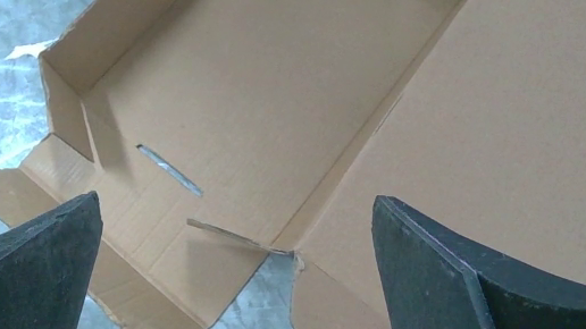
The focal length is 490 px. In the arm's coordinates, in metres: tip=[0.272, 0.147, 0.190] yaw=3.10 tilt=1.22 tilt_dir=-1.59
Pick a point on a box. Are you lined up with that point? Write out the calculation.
Box: at (291, 76)
Going straight down, the gripper lands at: (261, 273)
Gap right in the image ~ 0.022 m
Gap up in the image ~ 0.142 m
Image right, in the arm's axes = (cos(yaw), sin(yaw)) = (cos(3.10), sin(3.10)) = (-0.999, 0.042)
Image up, in the arm's axes = (-sin(yaw), cos(yaw)) = (-0.042, -0.999)
Move = gap right * image right + gap up * image up = 0.022 * (-0.999, 0.042) + 0.142 * (-0.042, -0.999) = (-0.028, -0.141) m
Target = tip + move = (0.272, 0.147) + (-0.028, -0.141) = (0.244, 0.006) m
Distance to move = sqrt((-0.028)**2 + (-0.141)**2) = 0.144 m
Lined up (within 0.02 m)? 0.144 >= 0.02, so no
